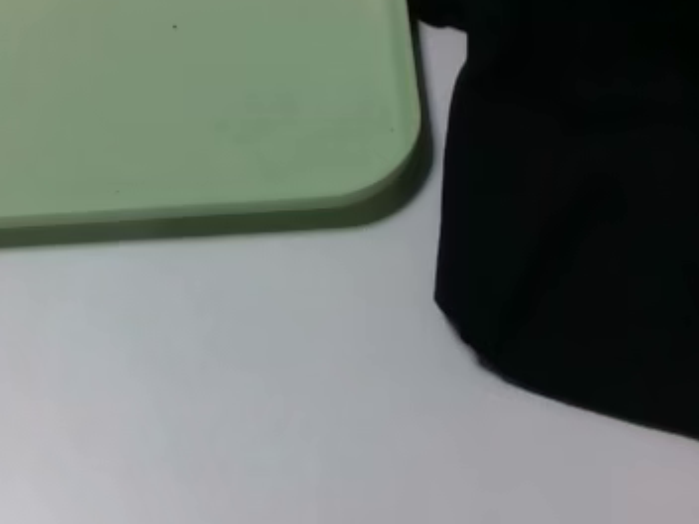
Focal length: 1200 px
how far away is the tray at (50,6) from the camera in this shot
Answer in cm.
Maybe 46.0 cm.
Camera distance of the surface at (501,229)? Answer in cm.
It's about 39.5 cm away.
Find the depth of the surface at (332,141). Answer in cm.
Its depth is about 42.8 cm.
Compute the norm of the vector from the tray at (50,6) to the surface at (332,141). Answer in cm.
That's roughly 12.8 cm.
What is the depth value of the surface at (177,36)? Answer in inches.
17.8 in, roughly.
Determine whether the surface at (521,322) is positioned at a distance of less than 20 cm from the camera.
no
